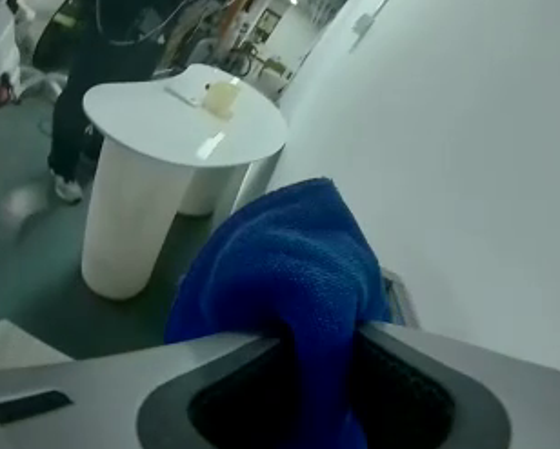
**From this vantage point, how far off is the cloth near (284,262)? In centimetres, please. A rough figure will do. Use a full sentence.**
From where the picture was taken, the cloth near (284,262) is about 11 cm away.

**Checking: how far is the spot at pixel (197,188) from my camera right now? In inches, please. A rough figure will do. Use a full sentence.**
The estimated depth of the spot at pixel (197,188) from the camera is 57 in.

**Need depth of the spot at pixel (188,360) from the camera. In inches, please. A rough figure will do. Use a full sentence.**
The depth of the spot at pixel (188,360) is 3 in.

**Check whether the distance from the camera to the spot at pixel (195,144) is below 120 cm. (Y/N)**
Y

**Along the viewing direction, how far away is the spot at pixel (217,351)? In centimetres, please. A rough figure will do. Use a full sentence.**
The camera is separated from the spot at pixel (217,351) by 8 cm.

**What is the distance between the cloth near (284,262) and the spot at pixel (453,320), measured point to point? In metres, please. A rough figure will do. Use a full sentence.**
A string stretched from the cloth near (284,262) to the spot at pixel (453,320) would measure 0.12 m.

